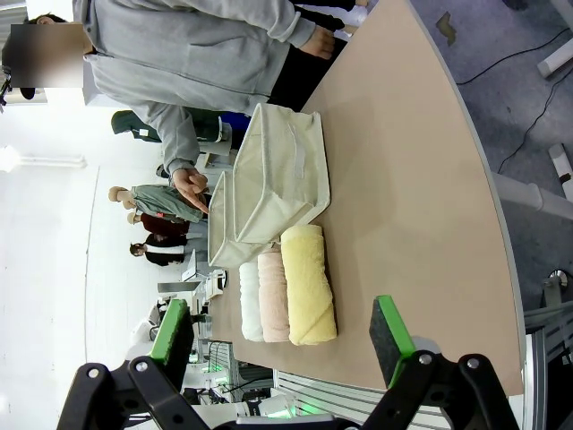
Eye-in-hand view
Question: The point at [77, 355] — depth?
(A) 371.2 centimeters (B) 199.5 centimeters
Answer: A

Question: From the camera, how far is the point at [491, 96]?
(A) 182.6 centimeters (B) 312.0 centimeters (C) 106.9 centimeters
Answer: C

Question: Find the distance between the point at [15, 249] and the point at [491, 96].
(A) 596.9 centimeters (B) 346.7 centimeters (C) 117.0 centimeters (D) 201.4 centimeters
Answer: A

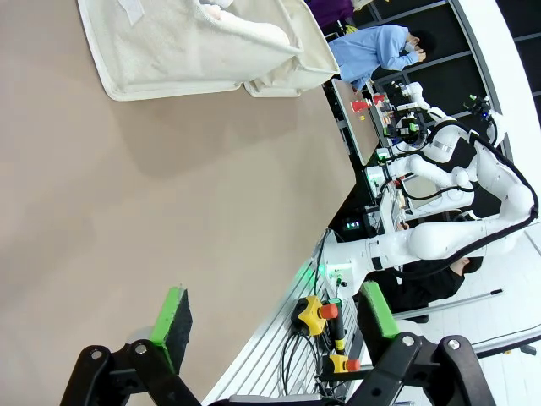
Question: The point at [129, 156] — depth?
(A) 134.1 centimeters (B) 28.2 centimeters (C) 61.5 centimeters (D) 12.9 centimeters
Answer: B

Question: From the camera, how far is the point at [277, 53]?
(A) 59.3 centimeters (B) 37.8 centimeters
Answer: B

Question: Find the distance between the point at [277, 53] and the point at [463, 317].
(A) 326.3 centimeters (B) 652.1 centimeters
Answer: A

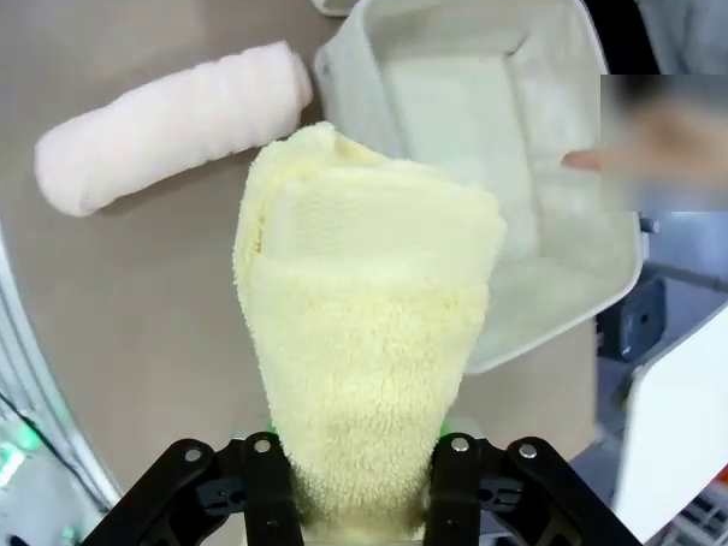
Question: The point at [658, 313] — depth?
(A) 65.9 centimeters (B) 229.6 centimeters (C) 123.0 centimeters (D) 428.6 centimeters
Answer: C

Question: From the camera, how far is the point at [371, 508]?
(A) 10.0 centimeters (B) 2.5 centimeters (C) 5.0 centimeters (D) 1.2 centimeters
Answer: A

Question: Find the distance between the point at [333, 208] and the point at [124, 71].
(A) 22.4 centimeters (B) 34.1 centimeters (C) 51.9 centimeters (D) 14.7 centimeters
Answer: B

